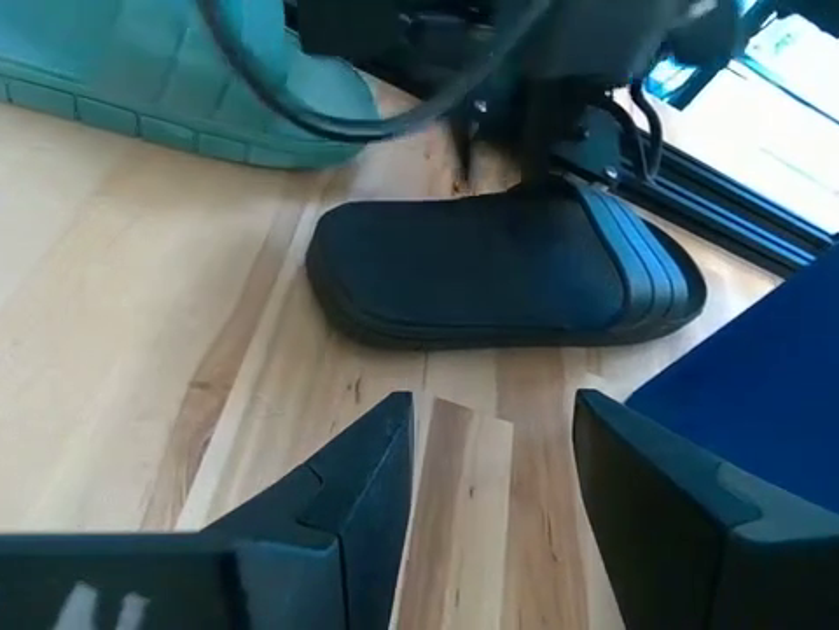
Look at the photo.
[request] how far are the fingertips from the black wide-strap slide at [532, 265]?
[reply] The gap is 23 cm.
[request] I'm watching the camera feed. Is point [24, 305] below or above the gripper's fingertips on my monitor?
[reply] Point [24, 305] appears above the gripper's fingertips in the image.
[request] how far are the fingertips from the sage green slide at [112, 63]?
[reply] The gap is 29 cm.
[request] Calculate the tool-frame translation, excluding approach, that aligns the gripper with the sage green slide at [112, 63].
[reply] Move 18 cm left and 8 cm up.
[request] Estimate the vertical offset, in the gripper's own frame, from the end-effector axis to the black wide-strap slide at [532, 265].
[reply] Move the gripper 3 cm down.
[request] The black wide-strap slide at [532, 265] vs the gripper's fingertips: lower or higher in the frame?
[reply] The black wide-strap slide at [532, 265] is higher in the frame.
